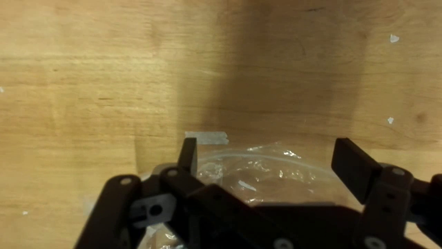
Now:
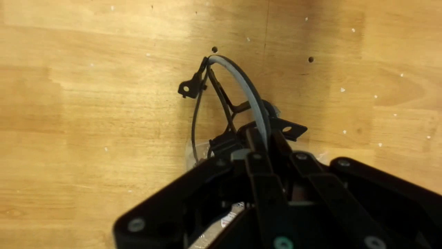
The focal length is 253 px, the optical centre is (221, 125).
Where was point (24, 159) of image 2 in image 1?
out of view
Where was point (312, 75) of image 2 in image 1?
[331, 10]
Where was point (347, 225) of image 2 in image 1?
on the gripper
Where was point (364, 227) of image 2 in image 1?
on the gripper
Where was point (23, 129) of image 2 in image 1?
out of view
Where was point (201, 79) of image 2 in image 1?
moved
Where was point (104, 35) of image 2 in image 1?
out of view
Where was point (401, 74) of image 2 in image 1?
out of view
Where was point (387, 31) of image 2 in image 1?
out of view
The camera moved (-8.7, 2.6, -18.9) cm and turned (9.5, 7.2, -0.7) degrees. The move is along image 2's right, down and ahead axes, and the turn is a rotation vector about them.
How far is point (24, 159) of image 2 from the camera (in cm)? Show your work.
In image 1: out of view, so can't triangulate
Depth by eye ≈ 39.4 cm
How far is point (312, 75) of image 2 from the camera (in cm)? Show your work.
In image 1: (331, 10)
Lens distortion: small
Without the rotation = (331, 10) rotated by (-9.5, -7.2, 0.7) degrees = (291, 62)
Disparity in x = 291 − 312 = -21 px
Pixels from centre = 291 − 221 = 70 px
Depth = (focal length × move right − pixels from centre × move ahead) ÷ disparity = (253 × (-8.7) − 70 × (-18.9)) ÷ (-21) = (-2201.1 − (-1323)) ÷ (-21) = -878.1 ÷ (-21) = 41.8 cm
